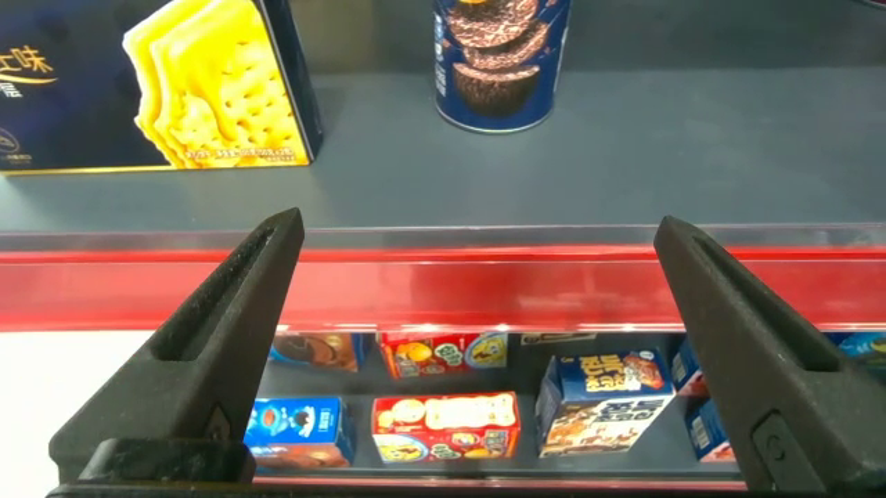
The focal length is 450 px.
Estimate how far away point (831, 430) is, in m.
0.07
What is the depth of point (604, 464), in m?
0.49
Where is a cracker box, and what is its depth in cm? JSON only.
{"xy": [182, 83], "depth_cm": 18.2}
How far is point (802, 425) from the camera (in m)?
0.07
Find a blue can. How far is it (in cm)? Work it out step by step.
Pixel: (500, 69)
Endpoints: (435, 66), (559, 66)
Size in the image = 559 - 435 = 124 px
Physical size ≈ 5.7 cm
Depth = focal length × physical size / size in the image = 450 × 5.7 / 124 = 20.7 cm
